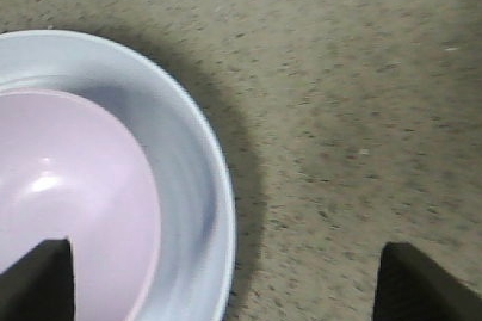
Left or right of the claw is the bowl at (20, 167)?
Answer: left
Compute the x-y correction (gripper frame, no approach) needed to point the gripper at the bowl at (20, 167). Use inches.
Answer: 4.0 in left, then 1.9 in down
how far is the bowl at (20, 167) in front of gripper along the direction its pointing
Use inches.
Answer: about 6.7 in
